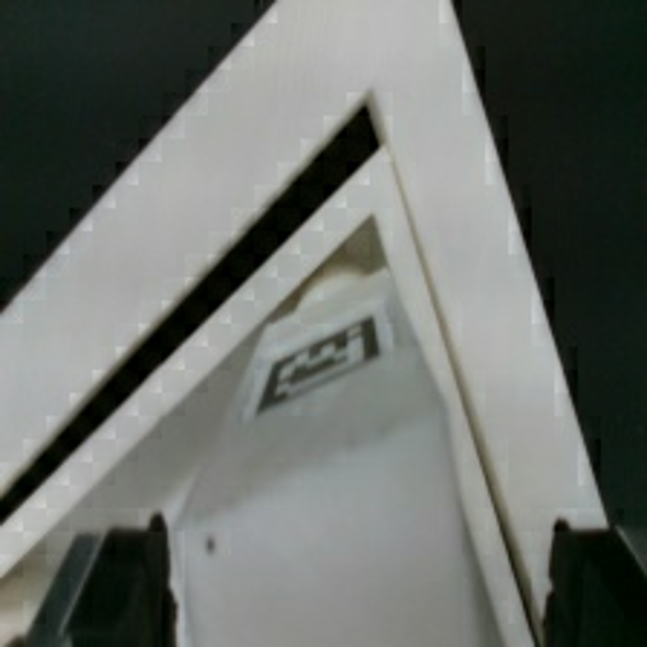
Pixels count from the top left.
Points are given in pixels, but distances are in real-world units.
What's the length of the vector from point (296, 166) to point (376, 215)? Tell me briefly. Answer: About 0.020 m, straight-line.
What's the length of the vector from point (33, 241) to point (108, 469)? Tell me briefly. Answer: About 0.054 m, straight-line.
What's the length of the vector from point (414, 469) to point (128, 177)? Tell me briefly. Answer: About 0.083 m, straight-line.
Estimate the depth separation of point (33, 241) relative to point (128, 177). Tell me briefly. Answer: Roughly 0.031 m farther from the camera.
